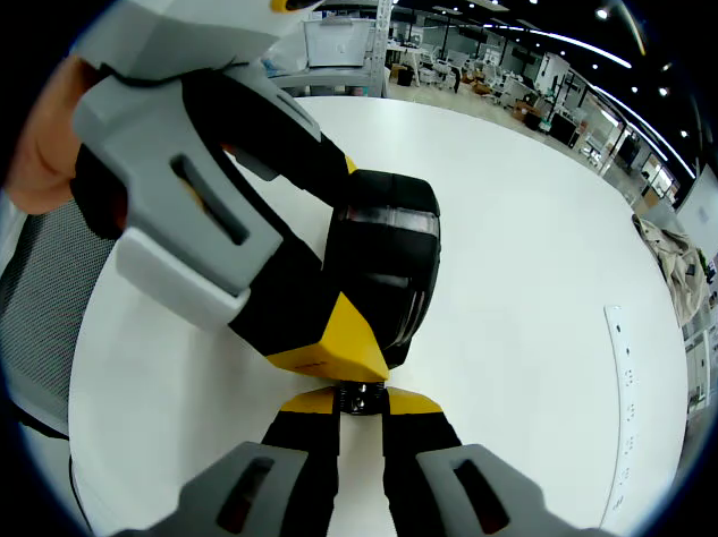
Can you tell how far the spot at pixel (203, 388) is from the camera? No need to be exact. Don't use digits.
twelve centimetres

Would you say the spot at pixel (474, 119) is behind the spot at pixel (537, 313), depth-wise, from the camera's view? Return a boolean.
true

From the spot at pixel (491, 354), how far is the spot at pixel (537, 313)? No need to be exact. Don't use digits.
six centimetres

Let me know the depth of the spot at pixel (491, 118). No need to be exact. Don't use digits.
two hundred fifty-four centimetres

The spot at pixel (491, 354) is how far from the camera? No need to be exact. Don't use digits.
fourteen centimetres

So how far away from us is the spot at pixel (176, 142) in this picture? No need to be exact. Don't use digits.
four centimetres

Distance of the spot at pixel (362, 322) from camera < 4 centimetres? Return a boolean.
false

